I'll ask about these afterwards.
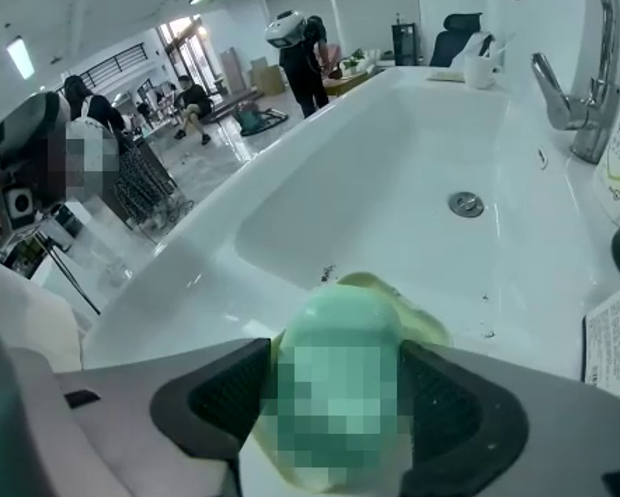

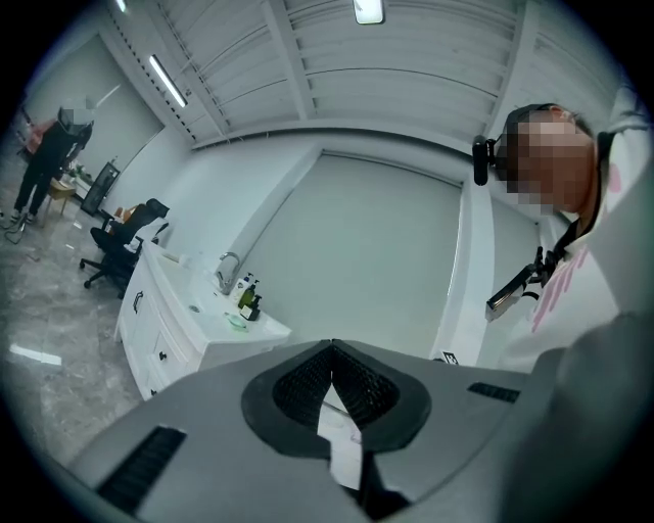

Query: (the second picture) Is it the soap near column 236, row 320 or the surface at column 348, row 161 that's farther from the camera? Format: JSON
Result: {"value": "surface at column 348, row 161"}
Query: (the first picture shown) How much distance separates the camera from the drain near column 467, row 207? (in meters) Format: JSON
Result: {"value_m": 0.303}
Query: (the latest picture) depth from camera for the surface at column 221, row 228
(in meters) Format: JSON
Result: {"value_m": 1.191}
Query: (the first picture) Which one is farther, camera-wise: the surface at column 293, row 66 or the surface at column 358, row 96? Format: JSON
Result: {"value": "surface at column 293, row 66"}
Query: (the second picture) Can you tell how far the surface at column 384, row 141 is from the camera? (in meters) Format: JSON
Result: {"value_m": 1.275}
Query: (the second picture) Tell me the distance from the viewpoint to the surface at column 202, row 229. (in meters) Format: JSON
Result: {"value_m": 1.254}
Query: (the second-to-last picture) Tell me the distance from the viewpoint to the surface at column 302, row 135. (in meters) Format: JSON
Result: {"value_m": 0.321}
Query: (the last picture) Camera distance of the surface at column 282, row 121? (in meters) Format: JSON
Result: {"value_m": 1.480}
